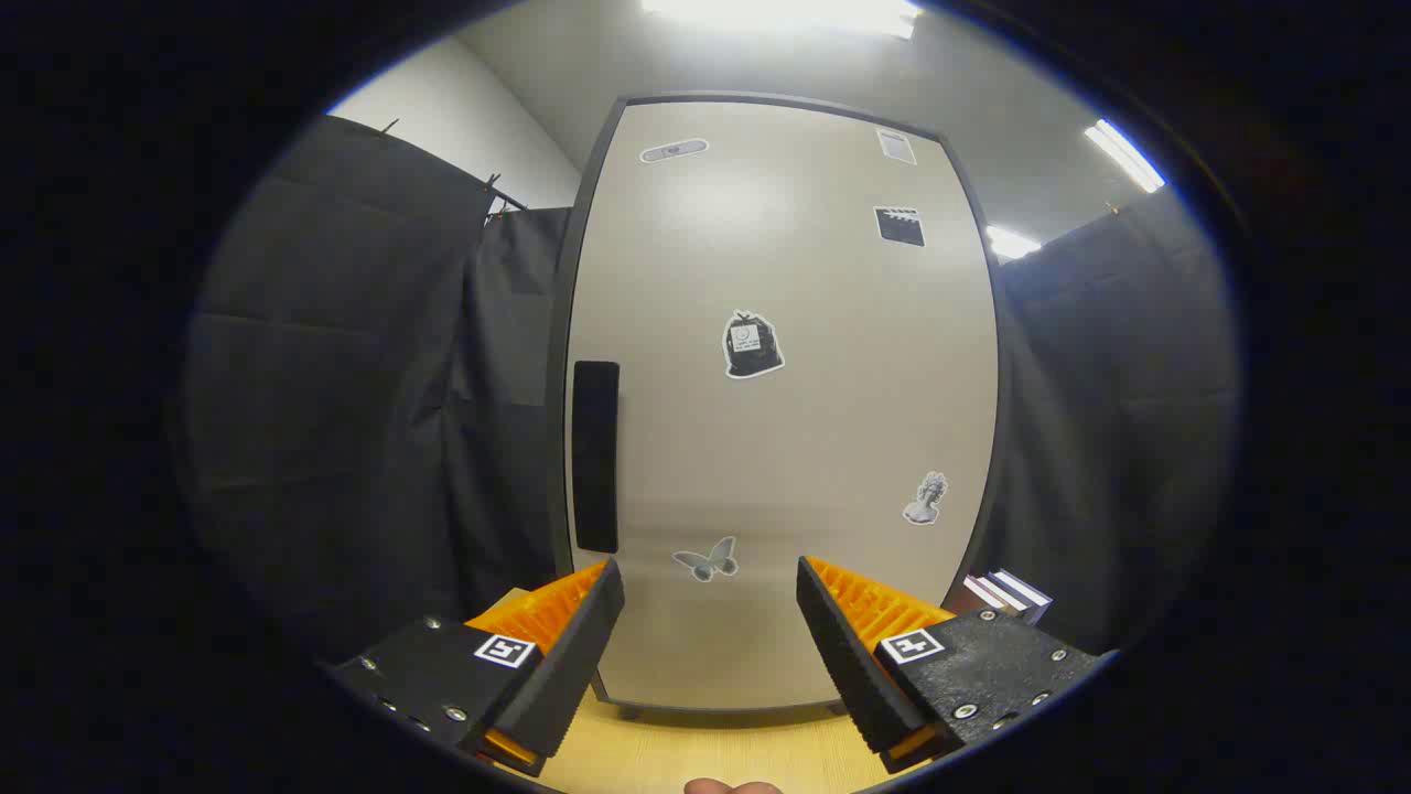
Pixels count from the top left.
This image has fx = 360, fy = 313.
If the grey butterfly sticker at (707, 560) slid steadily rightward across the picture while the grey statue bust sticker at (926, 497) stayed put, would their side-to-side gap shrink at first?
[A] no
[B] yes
[B] yes
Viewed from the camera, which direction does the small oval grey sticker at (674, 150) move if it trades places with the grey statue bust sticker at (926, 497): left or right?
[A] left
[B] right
[B] right
